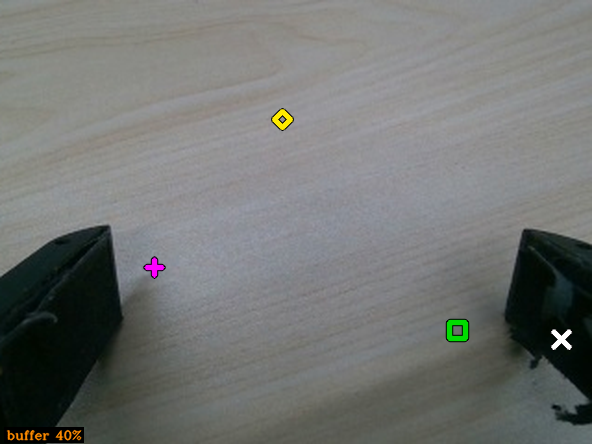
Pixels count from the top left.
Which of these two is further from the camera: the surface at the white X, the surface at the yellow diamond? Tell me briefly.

The surface at the yellow diamond, I'd say.

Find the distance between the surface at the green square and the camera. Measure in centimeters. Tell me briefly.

Depth: 10.6 cm.

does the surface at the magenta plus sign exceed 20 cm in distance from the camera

no

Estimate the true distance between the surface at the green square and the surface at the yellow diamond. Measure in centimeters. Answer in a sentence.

It's about 7.9 cm.

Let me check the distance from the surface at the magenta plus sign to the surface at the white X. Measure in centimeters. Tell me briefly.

Around 9.4 cm, point to point.

